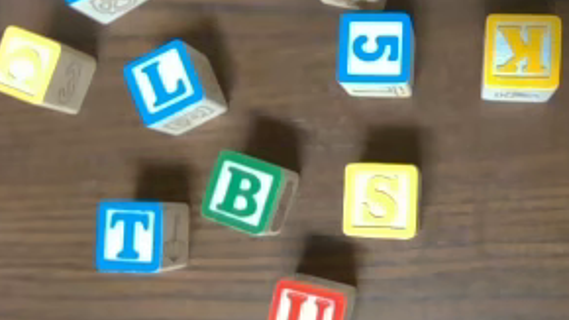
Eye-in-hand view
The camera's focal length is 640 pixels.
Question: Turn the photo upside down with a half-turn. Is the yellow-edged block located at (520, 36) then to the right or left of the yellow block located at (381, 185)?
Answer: left

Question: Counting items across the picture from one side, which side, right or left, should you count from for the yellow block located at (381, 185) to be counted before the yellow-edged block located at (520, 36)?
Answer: left

